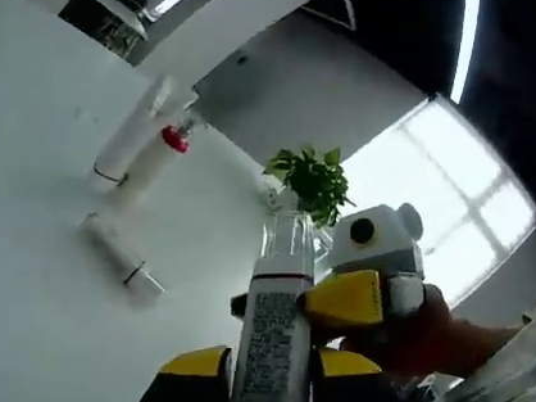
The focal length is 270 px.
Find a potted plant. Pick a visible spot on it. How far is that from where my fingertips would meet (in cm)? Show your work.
Where the fingertips would meet: pixel (262, 328), depth ≈ 12.4 cm
Potted plant: pixel (313, 175), depth ≈ 104.9 cm
Ahead = object depth − fingertip depth = 104.9 − 12.4 = 92.5 cm
Right of the fingertips ≈ 18.5 cm
Down from the fingertips ≈ -24.2 cm
Straight-line distance = √(ahead² + right² + down²) = √(92.5² + 18.5² + (-24.2)²) = 97.4 cm
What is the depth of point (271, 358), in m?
0.089
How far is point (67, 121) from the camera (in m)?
0.327
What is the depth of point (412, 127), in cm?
232.5
